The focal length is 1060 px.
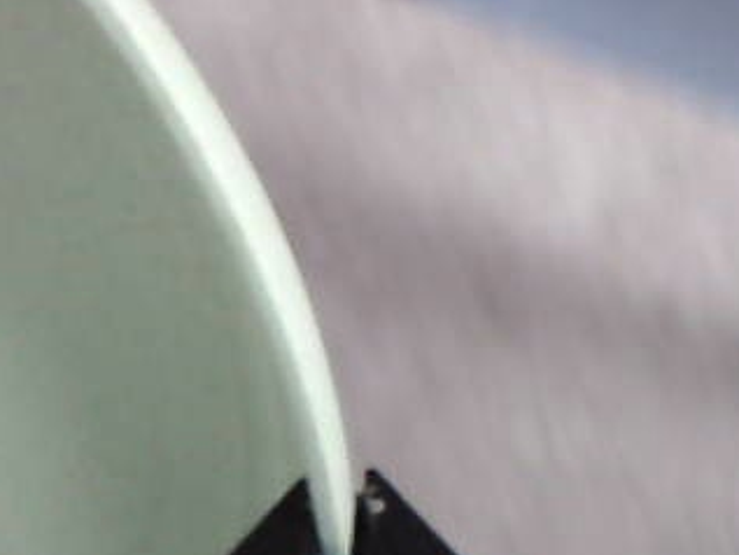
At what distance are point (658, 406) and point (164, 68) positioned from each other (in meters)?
0.477

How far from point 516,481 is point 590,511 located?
35mm

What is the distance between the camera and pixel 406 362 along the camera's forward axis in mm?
529

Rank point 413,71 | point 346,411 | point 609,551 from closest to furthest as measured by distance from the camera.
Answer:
point 609,551 → point 346,411 → point 413,71

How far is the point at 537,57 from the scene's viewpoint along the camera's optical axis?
796 millimetres

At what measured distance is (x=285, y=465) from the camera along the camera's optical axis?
13.1cm

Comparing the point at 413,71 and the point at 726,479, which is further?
the point at 413,71

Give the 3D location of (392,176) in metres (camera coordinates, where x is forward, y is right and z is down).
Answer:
(0.651, 0.014, -0.062)

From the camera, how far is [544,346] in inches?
21.96

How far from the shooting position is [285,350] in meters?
0.106

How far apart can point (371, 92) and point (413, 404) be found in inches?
11.19

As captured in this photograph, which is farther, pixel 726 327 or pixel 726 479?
pixel 726 327

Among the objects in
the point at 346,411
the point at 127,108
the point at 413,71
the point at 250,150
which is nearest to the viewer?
the point at 127,108

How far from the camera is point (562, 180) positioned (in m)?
0.681

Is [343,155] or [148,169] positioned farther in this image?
[343,155]

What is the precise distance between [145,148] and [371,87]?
1.997ft

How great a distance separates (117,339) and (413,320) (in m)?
0.414

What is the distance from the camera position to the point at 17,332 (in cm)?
15.5

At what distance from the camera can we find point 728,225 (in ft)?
2.224

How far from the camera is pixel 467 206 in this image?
0.642 metres

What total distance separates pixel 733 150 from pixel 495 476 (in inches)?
14.76

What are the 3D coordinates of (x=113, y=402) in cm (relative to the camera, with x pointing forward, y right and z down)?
(14.9, -3.6, 1.8)

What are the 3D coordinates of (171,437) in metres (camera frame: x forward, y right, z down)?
(0.145, -0.027, 0.022)
